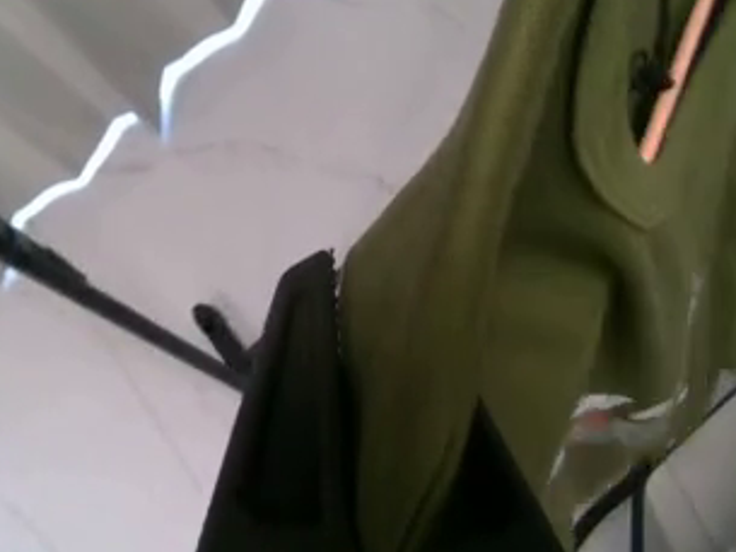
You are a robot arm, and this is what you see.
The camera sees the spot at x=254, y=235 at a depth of 1.30 m.
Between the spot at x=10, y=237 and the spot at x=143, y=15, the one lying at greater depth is the spot at x=143, y=15.
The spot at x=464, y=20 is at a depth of 1.34 m.
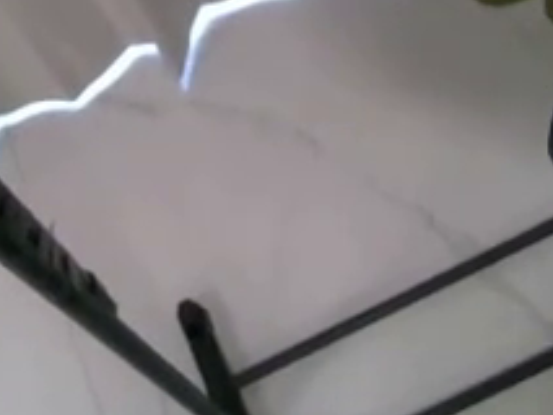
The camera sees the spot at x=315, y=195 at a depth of 1.24 m.
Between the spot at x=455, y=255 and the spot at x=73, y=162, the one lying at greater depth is the spot at x=73, y=162.
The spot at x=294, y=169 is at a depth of 1.27 m.
